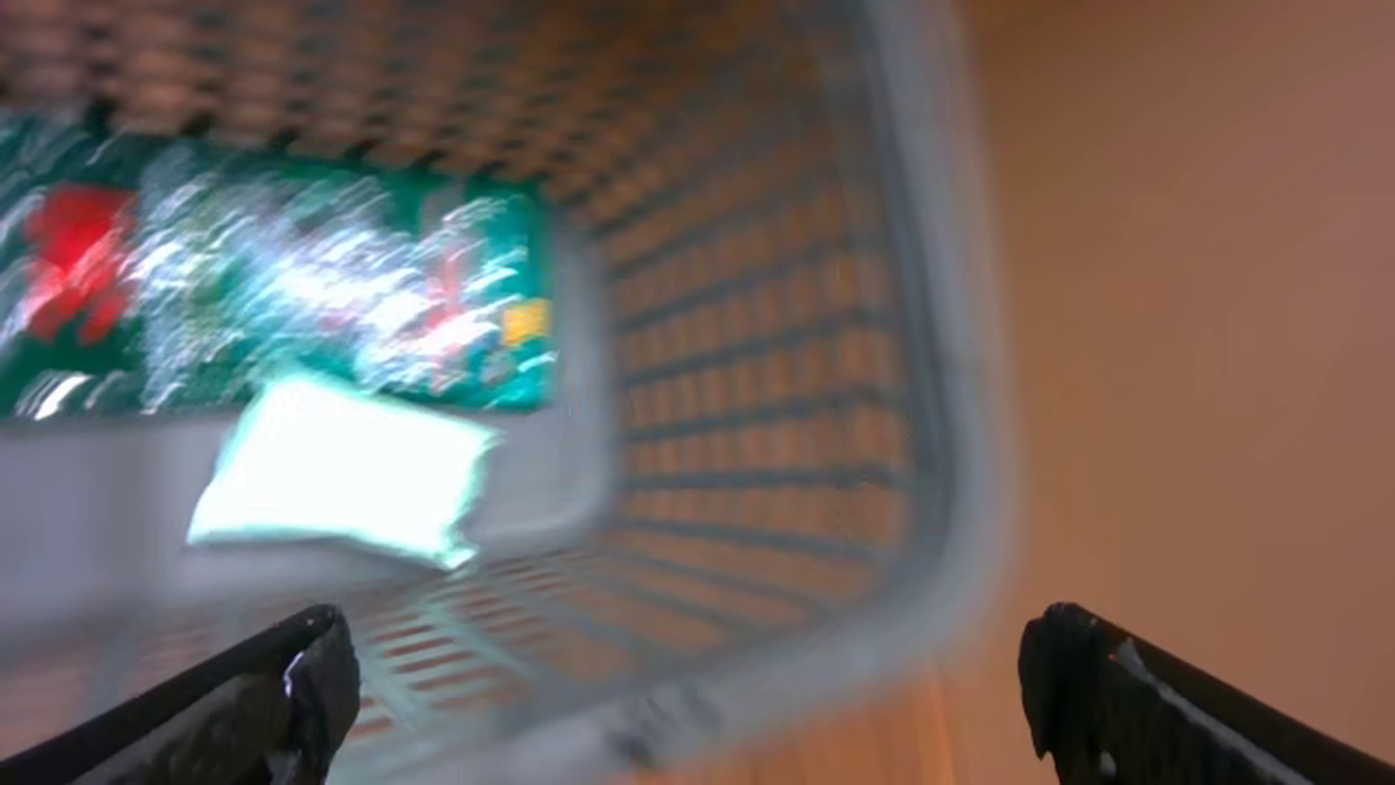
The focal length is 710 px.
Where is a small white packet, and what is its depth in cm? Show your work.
Pixel: (347, 472)
Edges: (338, 539), (354, 392)
Span in pixels = √((354 - 338)² + (539 - 392)²) = 148 px
Actual span ≈ 7.7 cm
Distance from the camera = focal length × actual span / span in pixels = 710 × 7.7 / 148 = 36.9 cm
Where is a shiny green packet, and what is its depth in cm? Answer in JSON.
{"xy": [284, 295], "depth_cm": 36.6}
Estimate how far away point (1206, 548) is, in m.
0.493
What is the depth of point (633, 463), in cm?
43.1
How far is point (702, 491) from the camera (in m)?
0.382
